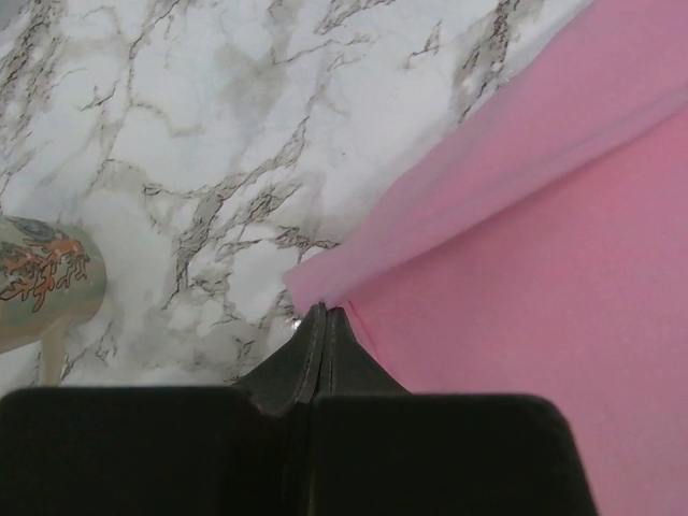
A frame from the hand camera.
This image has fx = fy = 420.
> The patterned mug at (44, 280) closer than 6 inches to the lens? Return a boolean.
False
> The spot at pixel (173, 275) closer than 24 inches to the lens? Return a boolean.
True
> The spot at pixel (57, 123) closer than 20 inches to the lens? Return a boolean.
True
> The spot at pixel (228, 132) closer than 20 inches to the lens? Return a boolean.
True
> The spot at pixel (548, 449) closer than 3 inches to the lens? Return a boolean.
True
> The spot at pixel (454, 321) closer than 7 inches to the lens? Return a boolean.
False
